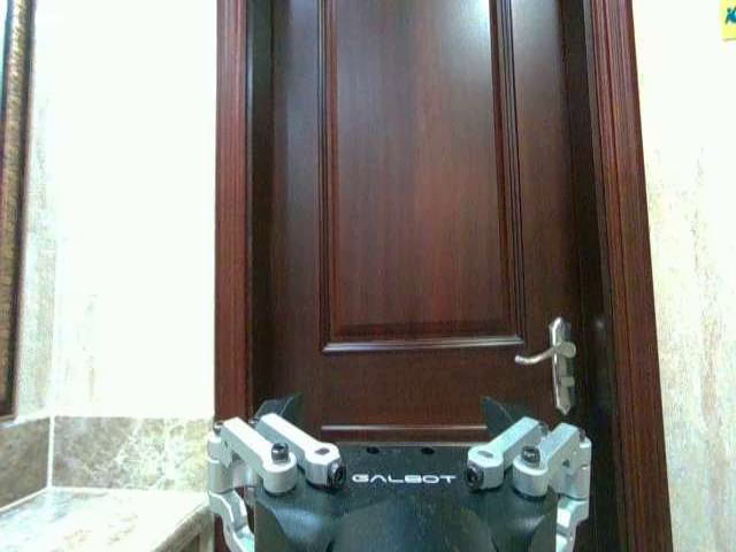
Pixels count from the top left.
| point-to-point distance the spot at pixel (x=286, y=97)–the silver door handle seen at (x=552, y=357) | 719 millimeters |
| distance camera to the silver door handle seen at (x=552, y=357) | 738 millimeters |
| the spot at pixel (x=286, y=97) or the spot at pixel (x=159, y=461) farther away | the spot at pixel (x=286, y=97) |
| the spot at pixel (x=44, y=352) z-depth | 796 millimeters |
